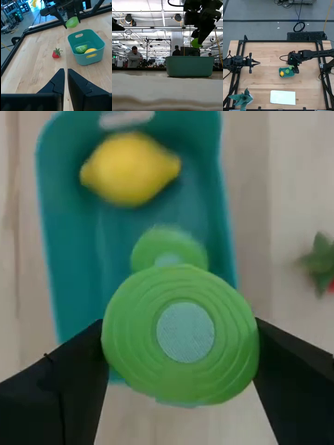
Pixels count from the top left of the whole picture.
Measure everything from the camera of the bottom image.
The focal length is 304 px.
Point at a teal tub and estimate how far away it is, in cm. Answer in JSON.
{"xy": [128, 231], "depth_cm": 21.7}
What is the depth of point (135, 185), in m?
0.18
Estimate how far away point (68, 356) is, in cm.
7.5
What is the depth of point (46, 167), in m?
0.17
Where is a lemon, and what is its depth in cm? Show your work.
Location: (128, 167)
Opposite edges: (96, 147), (160, 191)
Apparent span = √((160 - 96)² + (191 - 147)²) = 78 px
Actual span ≈ 4.7 cm
Distance = focal length · actual span / apparent span = 304 · 4.7 / 78 = 18.3 cm
